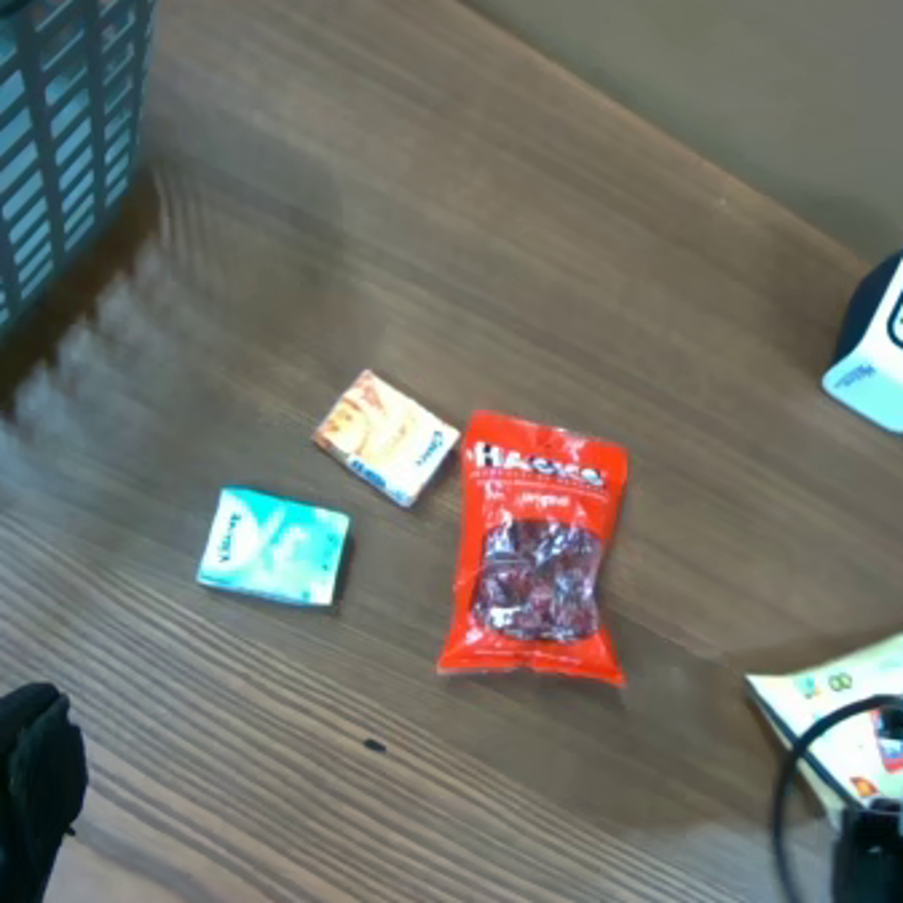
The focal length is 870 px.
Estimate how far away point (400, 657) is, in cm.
51.1
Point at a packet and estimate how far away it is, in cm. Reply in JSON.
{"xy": [542, 472], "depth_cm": 55.1}
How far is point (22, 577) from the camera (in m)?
0.462
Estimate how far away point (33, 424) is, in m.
0.488
